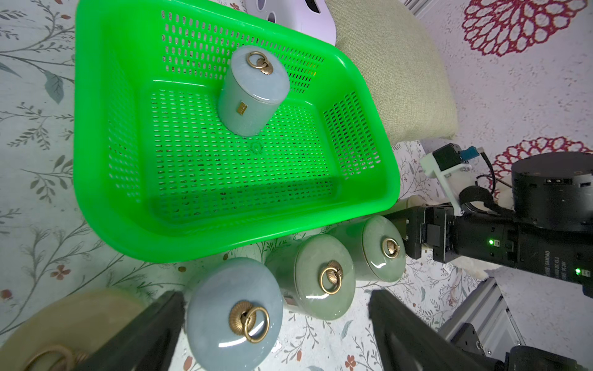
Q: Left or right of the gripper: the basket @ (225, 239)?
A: left
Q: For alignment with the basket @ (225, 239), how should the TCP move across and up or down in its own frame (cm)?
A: left by 4.6cm, down by 2.5cm
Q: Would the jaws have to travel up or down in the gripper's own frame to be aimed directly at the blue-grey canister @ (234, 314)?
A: down
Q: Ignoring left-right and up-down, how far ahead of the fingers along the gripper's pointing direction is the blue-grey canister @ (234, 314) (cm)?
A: 3.5cm
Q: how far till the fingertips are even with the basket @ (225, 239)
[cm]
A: 6.8cm
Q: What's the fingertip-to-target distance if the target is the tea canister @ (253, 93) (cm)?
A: 21.4cm
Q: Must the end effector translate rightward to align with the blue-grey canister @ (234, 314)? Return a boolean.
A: false
